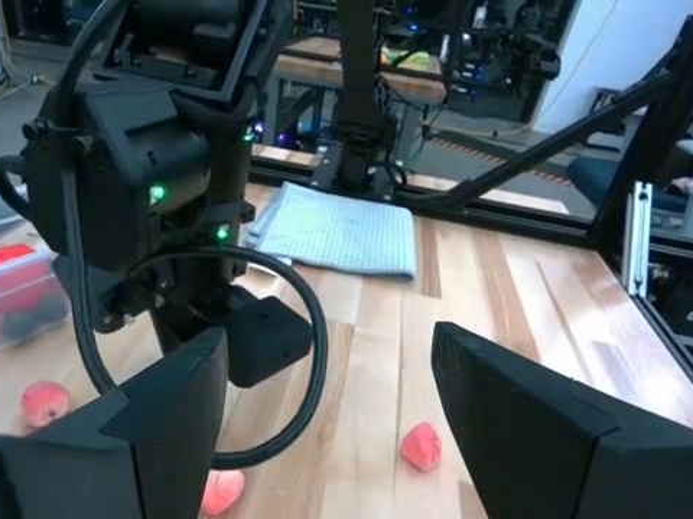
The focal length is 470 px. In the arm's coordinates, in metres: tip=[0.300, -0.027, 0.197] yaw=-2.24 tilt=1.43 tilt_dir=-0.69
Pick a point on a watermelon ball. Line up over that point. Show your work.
Watermelon ball: pixel (46, 397)
Where the gripper would land: below the picture
Gap right in the picture: about -0.143 m
Gap up in the picture: about 0.145 m
Picture right, in the arm's axes = (cos(yaw), sin(yaw)) = (cos(-2.24), sin(-2.24)) = (-0.620, -0.784)
Picture up, in the arm's axes = (-sin(yaw), cos(yaw)) = (0.784, -0.620)
Move = gap right * picture right + gap up * picture up = -0.143 * (-0.620, -0.784) + 0.145 * (0.784, -0.620) = (0.202, 0.022) m
Goal = tip + move = (0.300, -0.027) + (0.202, 0.022) = (0.502, -0.005) m
Length of the move = sqrt(0.202^2 + 0.022^2) = 0.203 m
Lined up before moving (within 0.02 m)? 0.203 >= 0.02, so no
